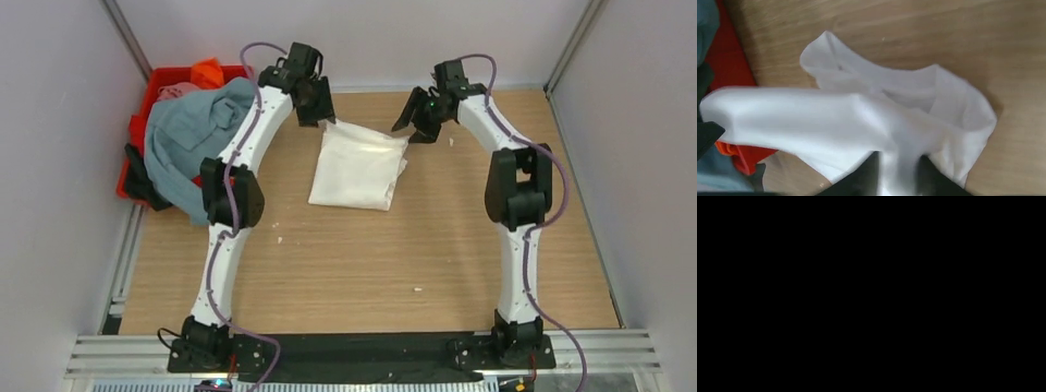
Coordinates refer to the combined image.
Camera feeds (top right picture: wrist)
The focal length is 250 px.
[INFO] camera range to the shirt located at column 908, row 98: 24 cm
